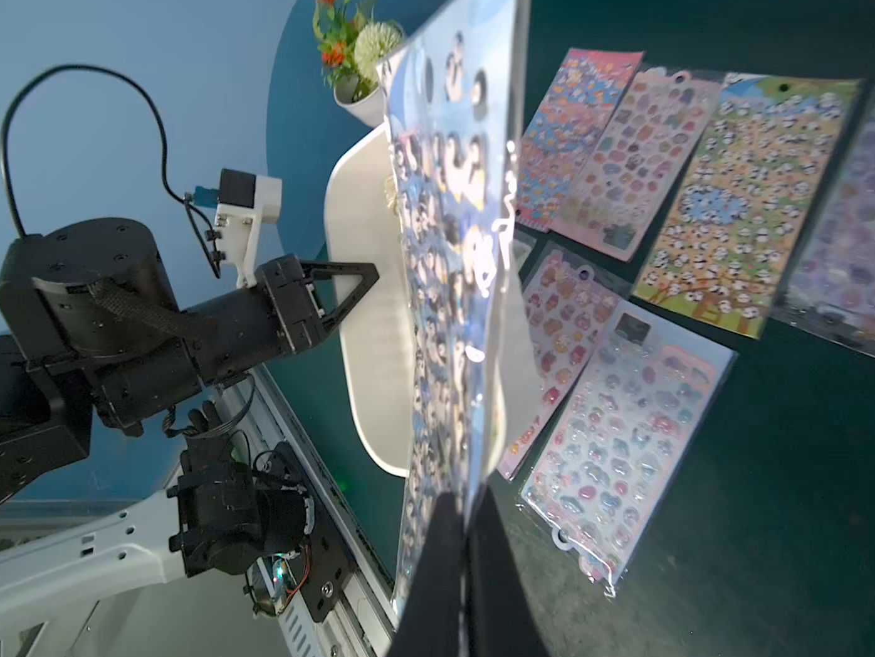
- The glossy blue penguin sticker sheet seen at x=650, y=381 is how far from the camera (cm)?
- Approximately 35.6 centimetres.
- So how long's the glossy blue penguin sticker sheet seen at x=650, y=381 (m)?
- Roughly 0.198 metres.
